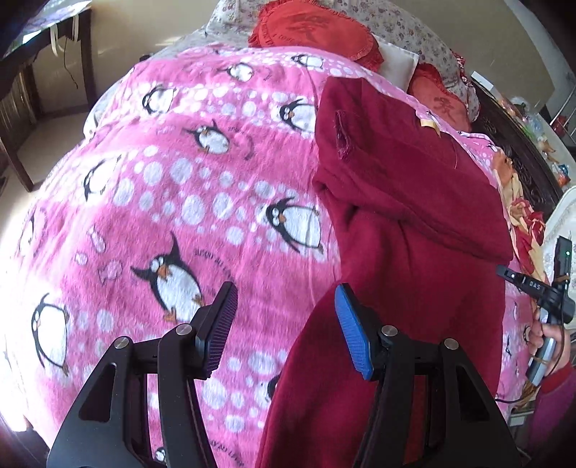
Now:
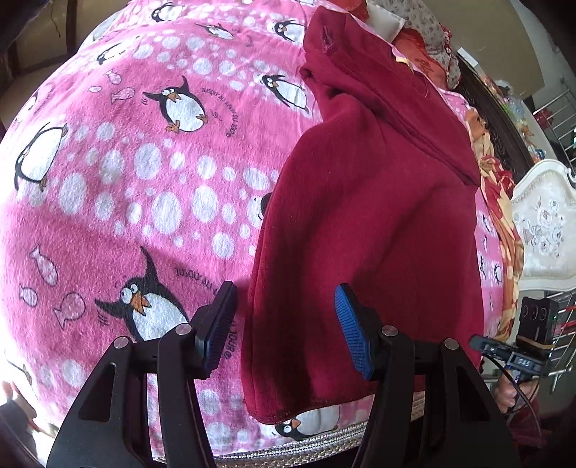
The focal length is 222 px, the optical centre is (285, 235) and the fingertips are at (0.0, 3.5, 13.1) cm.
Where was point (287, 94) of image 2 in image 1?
[297, 230]
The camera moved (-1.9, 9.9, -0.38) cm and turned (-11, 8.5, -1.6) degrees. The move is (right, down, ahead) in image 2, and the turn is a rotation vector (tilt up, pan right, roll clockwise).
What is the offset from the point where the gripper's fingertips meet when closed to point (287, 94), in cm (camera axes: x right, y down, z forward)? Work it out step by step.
In image 1: (297, 230)
Lens distortion: too large to triangulate
Depth ~ 18.8 cm
Right of the camera ~ 0.3 cm
Down from the camera ~ -14.0 cm
Offset = (right, down, depth) - fingertips = (0.3, -14.0, 18.8) - (0.0, 3.5, 13.1) = (0.3, -17.5, 5.7) cm
Is that point where the fingertips would close? no
